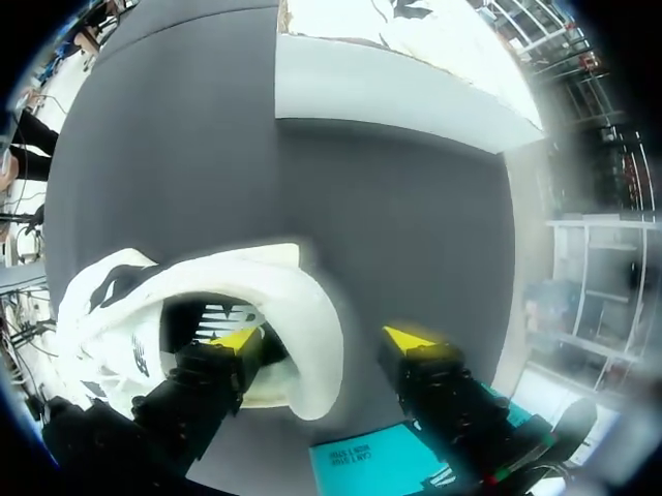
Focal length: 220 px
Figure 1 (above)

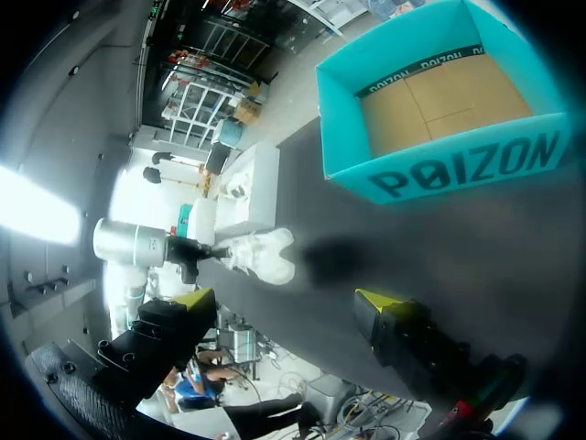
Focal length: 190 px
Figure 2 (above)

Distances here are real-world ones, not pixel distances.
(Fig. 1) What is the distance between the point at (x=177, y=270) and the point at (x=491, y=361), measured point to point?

406 mm

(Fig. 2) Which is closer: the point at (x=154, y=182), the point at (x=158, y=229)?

the point at (x=158, y=229)

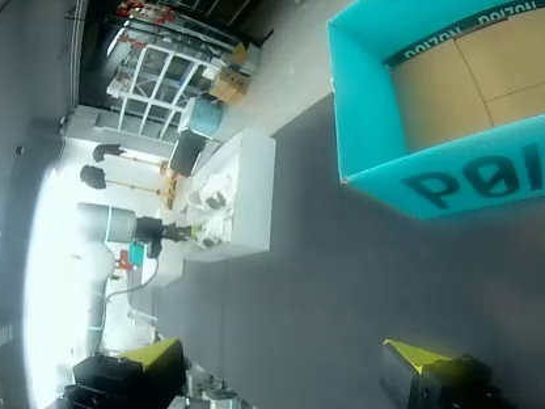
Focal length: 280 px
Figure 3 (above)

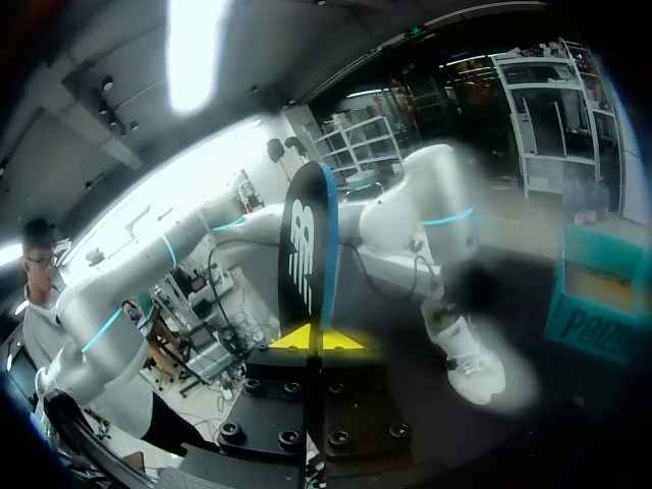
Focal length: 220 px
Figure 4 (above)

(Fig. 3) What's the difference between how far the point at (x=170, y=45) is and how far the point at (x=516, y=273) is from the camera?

2495 mm

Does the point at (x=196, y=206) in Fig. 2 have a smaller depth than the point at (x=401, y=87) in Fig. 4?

yes

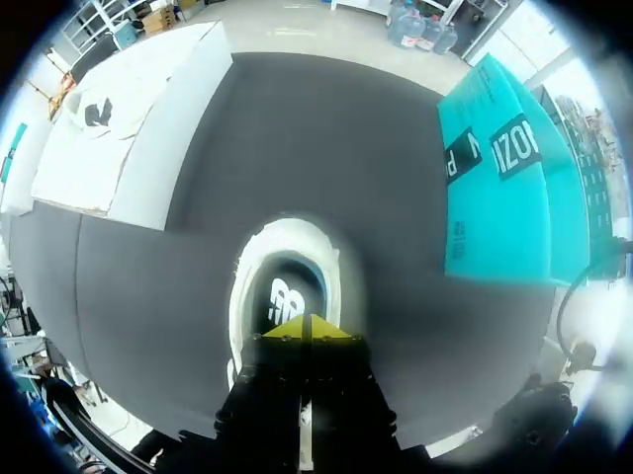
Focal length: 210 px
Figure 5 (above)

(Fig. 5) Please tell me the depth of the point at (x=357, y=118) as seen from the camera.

240 mm

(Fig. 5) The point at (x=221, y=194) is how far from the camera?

219 mm

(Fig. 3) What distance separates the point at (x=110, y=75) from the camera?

4197 mm

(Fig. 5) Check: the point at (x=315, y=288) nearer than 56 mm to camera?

no

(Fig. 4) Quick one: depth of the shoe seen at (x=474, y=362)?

290 mm

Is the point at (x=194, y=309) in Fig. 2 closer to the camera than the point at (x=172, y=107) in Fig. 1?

yes

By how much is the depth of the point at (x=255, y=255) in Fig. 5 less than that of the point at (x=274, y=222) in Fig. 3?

491 mm

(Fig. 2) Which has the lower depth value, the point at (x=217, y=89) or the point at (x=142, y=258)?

the point at (x=142, y=258)

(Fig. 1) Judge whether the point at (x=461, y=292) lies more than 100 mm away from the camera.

yes

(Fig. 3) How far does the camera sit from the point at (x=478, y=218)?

263 mm

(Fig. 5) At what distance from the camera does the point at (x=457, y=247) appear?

209 mm

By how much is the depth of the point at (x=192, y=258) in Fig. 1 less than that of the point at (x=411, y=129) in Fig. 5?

87 mm

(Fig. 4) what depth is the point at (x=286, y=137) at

4522 mm

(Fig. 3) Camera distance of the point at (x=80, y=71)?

3707 mm

